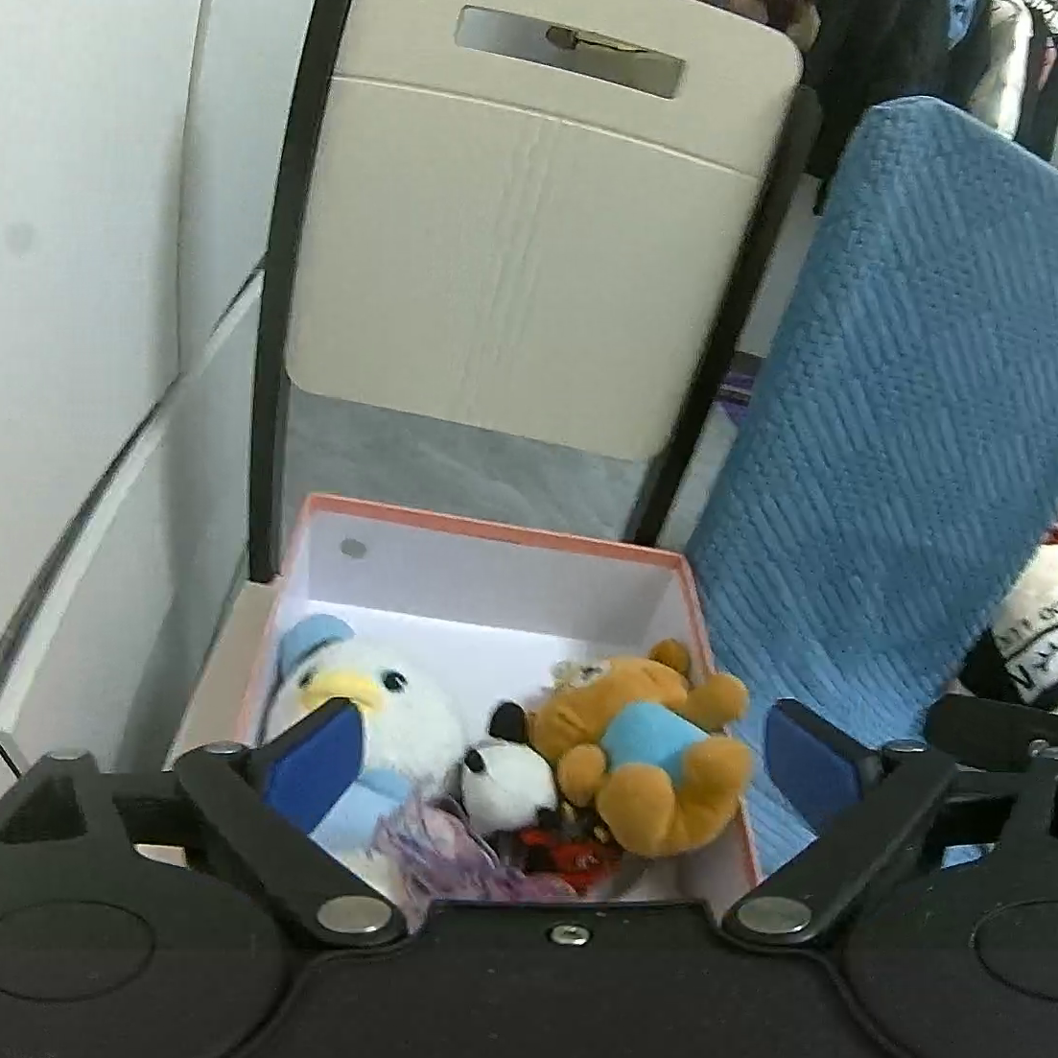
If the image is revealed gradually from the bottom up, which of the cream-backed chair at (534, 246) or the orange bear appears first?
the orange bear
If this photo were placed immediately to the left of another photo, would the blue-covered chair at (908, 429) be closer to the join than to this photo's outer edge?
yes
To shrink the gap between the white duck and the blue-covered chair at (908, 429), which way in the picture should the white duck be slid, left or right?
right
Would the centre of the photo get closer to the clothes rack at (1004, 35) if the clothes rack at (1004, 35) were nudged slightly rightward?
no
